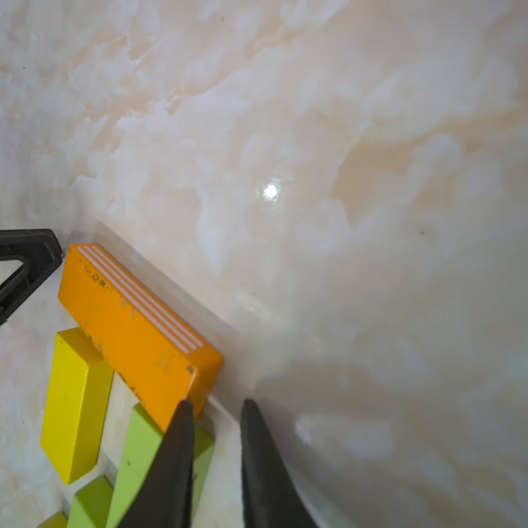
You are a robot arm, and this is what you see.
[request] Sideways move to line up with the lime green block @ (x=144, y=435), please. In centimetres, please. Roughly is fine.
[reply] left 3 centimetres
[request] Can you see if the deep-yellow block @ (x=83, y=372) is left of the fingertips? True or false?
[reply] true
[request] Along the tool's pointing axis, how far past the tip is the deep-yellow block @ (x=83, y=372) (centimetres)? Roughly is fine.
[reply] 3 centimetres
